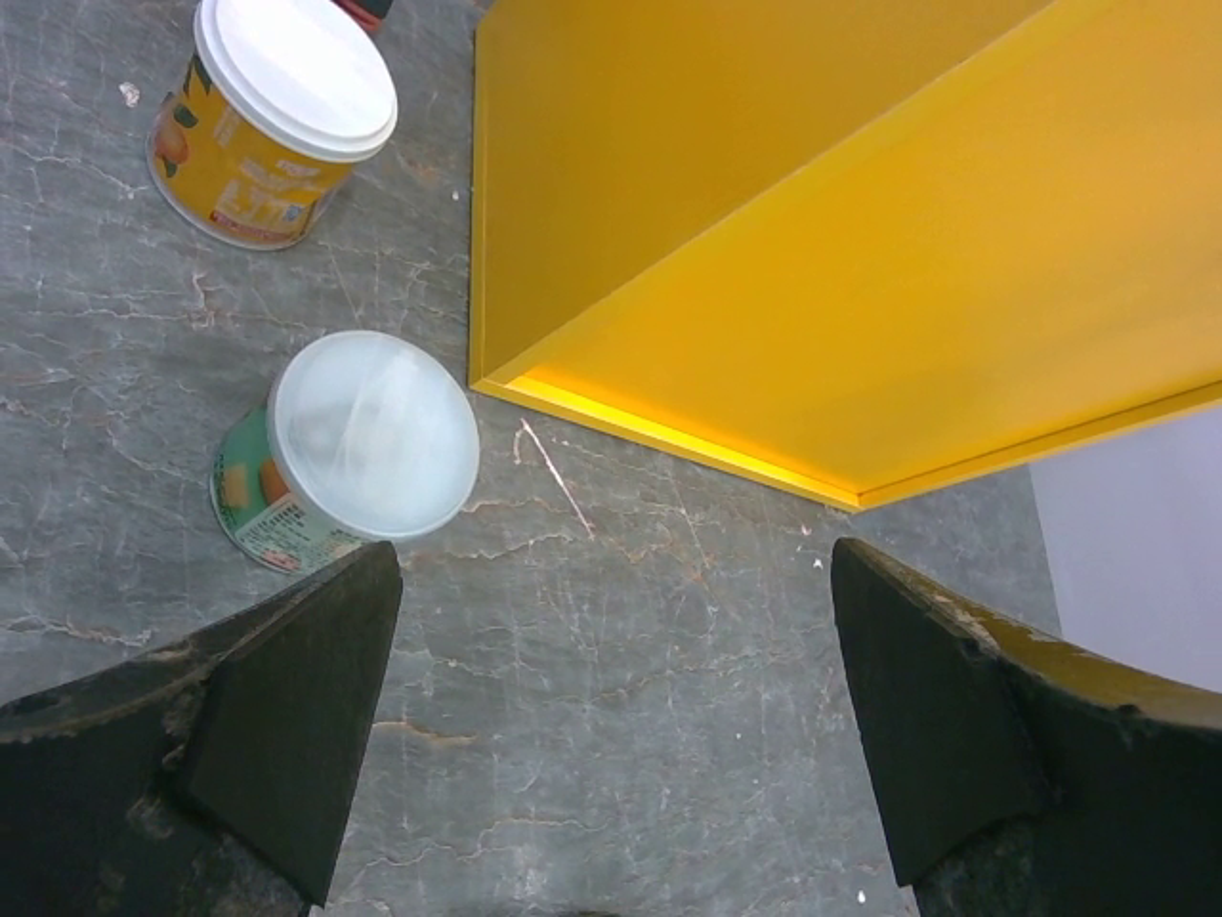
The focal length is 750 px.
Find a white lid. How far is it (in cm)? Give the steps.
Position in the image: (371, 425)
Edges: (279, 378), (471, 491)
Apparent size = sqrt((471 - 279)**2 + (491 - 378)**2) = 223 px
True size ~ 6.7 cm
Distance = focal length * true size / apparent size = 750 * 6.7 / 223 = 22.5 cm
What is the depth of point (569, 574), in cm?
35.7
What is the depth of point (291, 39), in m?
0.25
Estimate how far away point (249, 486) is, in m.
0.23
